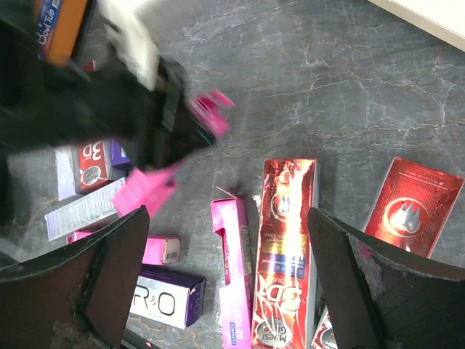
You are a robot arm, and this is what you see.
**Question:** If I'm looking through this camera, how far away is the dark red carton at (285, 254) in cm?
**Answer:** 29.0

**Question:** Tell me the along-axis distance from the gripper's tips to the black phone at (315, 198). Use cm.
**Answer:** No black phone in view.

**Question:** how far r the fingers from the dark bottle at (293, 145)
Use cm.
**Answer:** Not visible.

